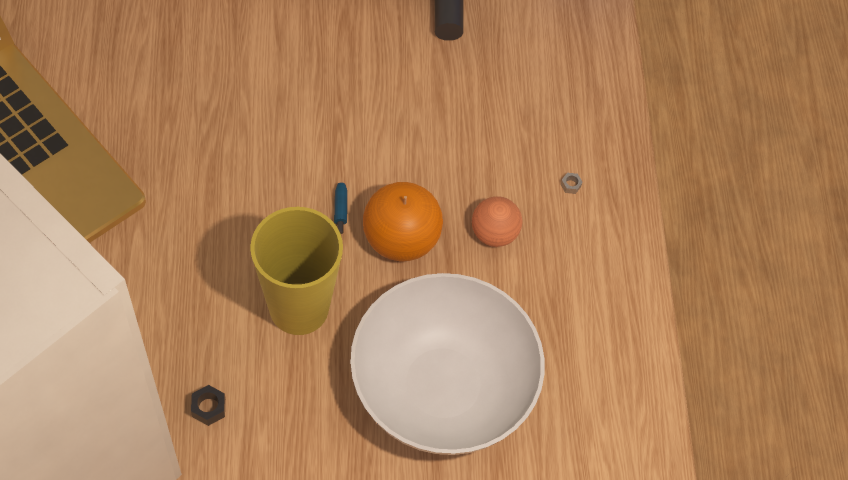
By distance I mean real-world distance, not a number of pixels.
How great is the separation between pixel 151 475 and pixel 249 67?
0.411 meters

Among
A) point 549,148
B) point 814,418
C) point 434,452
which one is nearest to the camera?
point 434,452

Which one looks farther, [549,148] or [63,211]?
[549,148]

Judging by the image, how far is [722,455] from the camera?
179.7cm

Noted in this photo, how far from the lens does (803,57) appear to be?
2115mm

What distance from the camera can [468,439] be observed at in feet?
3.479

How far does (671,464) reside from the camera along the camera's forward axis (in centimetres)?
107.9

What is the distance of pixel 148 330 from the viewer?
1104mm

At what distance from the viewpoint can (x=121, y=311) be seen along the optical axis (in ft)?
2.513

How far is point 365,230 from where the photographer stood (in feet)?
3.681

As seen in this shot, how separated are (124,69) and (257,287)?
0.252 m

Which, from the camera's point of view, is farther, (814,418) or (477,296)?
(814,418)

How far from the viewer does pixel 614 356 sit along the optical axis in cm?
112.0

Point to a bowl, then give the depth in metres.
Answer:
(447,363), 1.103 metres

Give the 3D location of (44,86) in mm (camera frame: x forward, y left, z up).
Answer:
(1194, 334, 135)

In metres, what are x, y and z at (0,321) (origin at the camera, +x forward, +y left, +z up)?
(0.734, 0.229, -0.044)

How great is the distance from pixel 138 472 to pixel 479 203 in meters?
0.367

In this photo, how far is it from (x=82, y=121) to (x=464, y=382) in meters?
0.411
